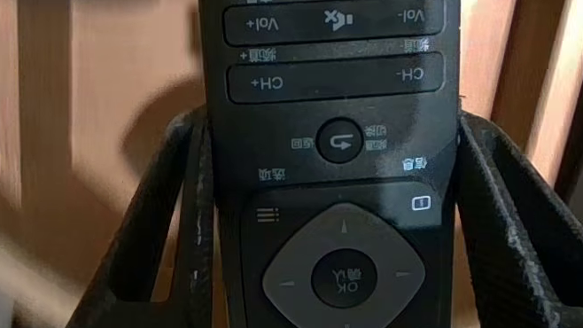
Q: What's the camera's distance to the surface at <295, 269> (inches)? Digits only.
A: 3.5
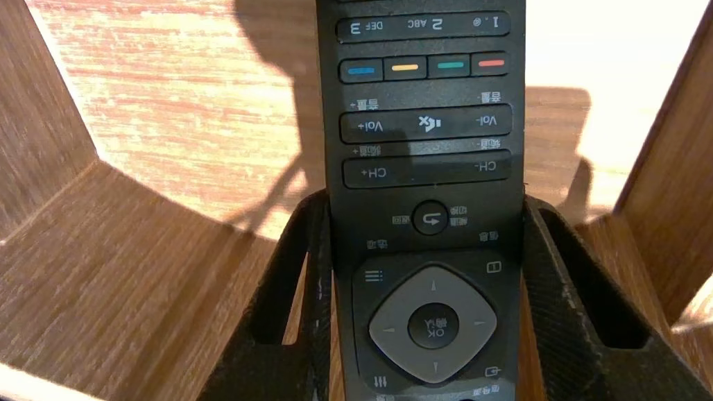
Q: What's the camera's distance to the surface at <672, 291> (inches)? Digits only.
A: 5.5
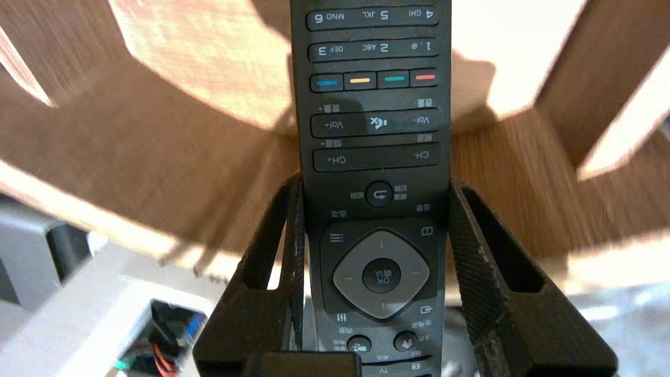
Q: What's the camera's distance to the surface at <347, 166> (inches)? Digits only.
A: 4.0
